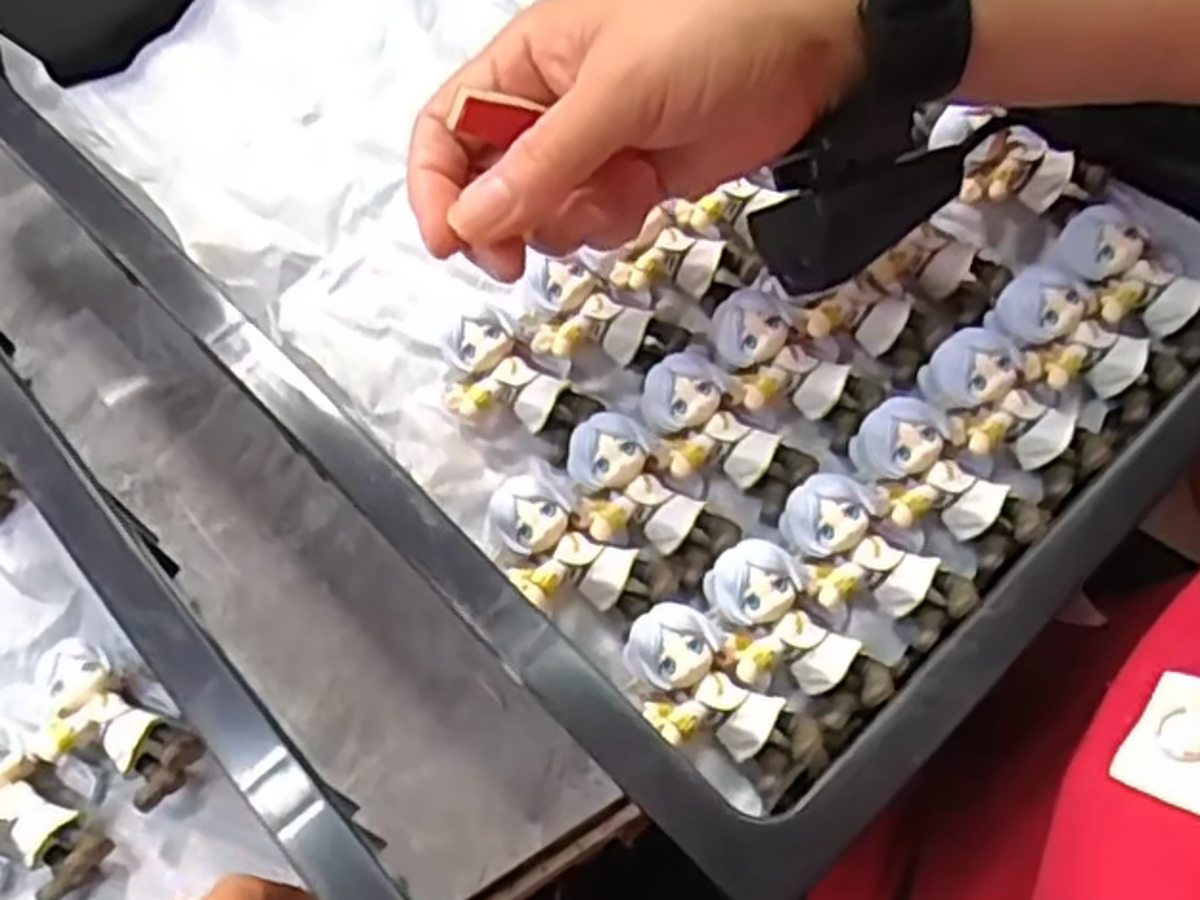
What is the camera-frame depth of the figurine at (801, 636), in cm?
33.4
